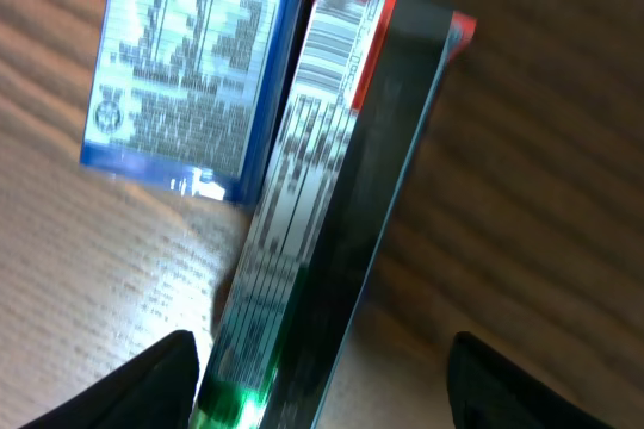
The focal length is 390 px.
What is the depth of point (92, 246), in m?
0.11
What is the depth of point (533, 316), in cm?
10.7
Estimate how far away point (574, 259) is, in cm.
10.5
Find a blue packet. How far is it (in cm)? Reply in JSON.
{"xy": [190, 75], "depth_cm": 7.9}
